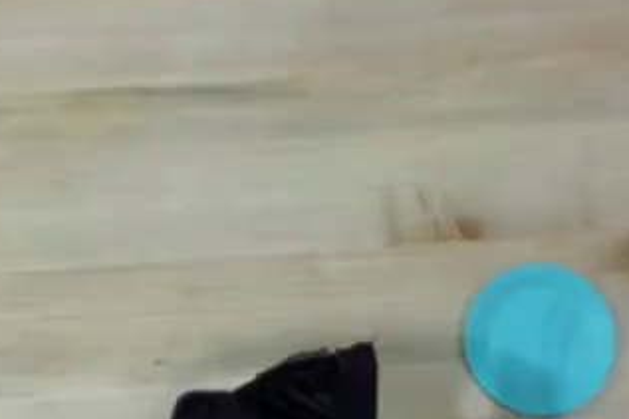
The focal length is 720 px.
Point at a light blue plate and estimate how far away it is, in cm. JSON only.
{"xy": [538, 328], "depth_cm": 54.9}
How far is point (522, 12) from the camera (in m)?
0.582
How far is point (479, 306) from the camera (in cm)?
54.7
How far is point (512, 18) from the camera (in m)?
0.581
